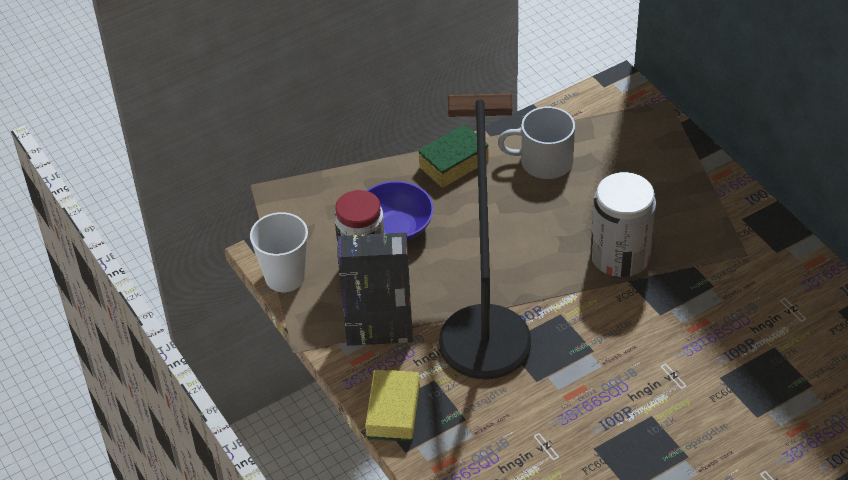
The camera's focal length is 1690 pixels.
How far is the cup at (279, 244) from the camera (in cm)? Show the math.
Physical size ≈ 11.5 cm
Edges: (279, 213), (279, 291)
Apparent size = 291 − 213 = 78 px
Depth = focal length × physical size ÷ apparent size = 1690 × 11.5 ÷ 78 = 249.2 cm
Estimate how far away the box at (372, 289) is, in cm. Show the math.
Physical size ≈ 9.5 cm
Edges: (341, 291), (409, 287)
Apparent size = √((409 − 341)² + (291 − 287)²) = 68 px
Depth = focal length × physical size ÷ apparent size = 1690 × 9.5 ÷ 68 = 236.1 cm
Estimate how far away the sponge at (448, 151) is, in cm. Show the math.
Physical size ≈ 6.8 cm
Edges: (441, 138), (462, 175)
Apparent size = √((462 − 441)² + (175 − 138)²) = 43 px
Depth = focal length × physical size ÷ apparent size = 1690 × 6.8 ÷ 43 = 267.3 cm
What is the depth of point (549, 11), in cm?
427.1
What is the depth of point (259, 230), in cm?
247.3
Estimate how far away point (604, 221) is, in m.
2.421
